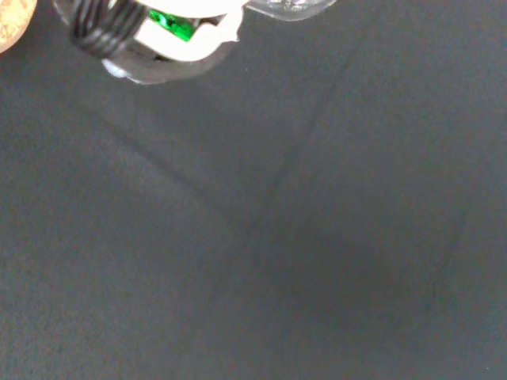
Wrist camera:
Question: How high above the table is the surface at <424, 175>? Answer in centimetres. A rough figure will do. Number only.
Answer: 0

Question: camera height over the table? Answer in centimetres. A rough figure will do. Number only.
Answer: 31

